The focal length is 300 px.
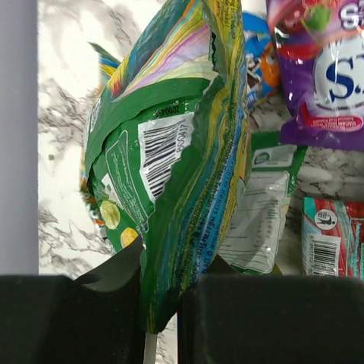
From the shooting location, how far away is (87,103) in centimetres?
30.6

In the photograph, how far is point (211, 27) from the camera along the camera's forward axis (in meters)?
0.09

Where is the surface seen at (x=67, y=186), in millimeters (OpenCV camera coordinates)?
(-130, 6, 340)

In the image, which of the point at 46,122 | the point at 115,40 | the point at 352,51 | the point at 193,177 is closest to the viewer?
the point at 193,177

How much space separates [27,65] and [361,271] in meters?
0.40

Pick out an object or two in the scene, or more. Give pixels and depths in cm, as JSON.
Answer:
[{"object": "purple-and-white packet", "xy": [350, 68], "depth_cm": 14.8}, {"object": "teal-white packet", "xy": [350, 250], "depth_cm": 15.6}, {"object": "blue packet", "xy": [259, 62], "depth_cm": 18.5}, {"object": "yellow-green crinkly plastic packet", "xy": [168, 174], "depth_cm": 7.9}]

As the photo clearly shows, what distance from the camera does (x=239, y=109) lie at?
0.322 ft

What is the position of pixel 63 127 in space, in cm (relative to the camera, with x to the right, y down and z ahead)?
(-13.1, -6.0, 33.1)

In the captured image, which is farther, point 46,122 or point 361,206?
point 46,122

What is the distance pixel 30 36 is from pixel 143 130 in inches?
13.91

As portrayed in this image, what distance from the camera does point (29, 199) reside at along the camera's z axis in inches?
15.66

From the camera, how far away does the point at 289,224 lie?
0.21 metres

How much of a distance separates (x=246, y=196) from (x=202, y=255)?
0.09m

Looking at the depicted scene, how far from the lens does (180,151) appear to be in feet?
0.26

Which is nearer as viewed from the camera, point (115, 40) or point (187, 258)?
point (187, 258)

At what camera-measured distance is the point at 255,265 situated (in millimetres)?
154

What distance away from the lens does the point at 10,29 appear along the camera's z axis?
1.108 feet

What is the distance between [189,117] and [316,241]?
4.86 inches
